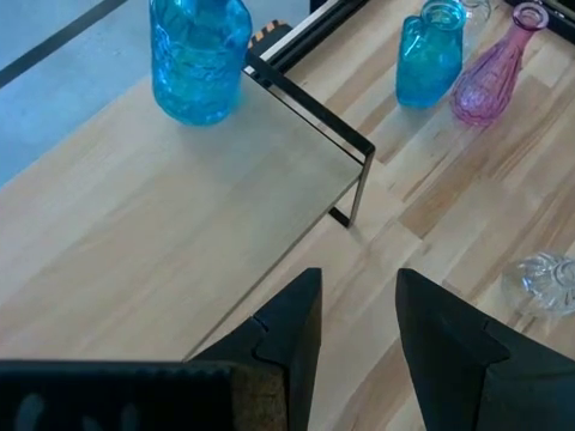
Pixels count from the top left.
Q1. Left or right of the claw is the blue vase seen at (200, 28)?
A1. Left.

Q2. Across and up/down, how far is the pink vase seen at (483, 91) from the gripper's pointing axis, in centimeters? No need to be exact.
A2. Right: 17 cm, up: 4 cm.

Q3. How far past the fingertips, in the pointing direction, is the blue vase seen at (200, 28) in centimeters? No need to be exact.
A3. Around 18 cm.

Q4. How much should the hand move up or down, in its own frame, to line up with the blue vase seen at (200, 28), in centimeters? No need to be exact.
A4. Up: 9 cm.

